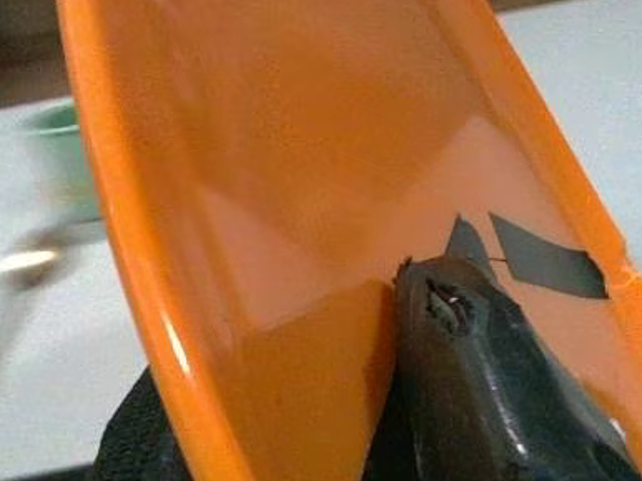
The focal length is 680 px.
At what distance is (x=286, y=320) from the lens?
0.266 feet

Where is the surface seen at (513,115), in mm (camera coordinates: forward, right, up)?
(209, 58, 38)

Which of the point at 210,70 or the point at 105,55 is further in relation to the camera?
the point at 210,70

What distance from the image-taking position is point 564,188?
21.5 centimetres

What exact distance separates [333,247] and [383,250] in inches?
0.49

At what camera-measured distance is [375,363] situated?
9.0cm

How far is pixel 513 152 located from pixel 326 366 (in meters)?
0.13

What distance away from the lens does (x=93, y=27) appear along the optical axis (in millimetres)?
62

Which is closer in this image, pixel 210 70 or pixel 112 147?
pixel 112 147

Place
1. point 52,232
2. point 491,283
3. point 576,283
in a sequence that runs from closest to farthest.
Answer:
1. point 491,283
2. point 576,283
3. point 52,232

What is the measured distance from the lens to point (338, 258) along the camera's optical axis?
9.6 cm

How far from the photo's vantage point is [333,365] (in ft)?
0.28

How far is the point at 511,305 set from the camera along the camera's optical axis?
0.08 m

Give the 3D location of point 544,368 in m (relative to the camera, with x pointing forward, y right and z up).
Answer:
(0.068, 0.022, -0.013)

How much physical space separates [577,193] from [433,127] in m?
0.09

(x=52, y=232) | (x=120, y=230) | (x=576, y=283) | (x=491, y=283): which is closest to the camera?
(x=120, y=230)

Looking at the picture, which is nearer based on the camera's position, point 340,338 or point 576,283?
point 340,338

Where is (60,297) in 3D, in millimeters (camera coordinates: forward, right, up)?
(414, -161, -35)

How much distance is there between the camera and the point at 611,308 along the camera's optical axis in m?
0.20

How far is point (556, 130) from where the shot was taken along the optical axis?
220mm

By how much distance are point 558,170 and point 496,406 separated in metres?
0.17

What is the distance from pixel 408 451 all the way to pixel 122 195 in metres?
0.05

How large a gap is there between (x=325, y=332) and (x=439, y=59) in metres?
0.11
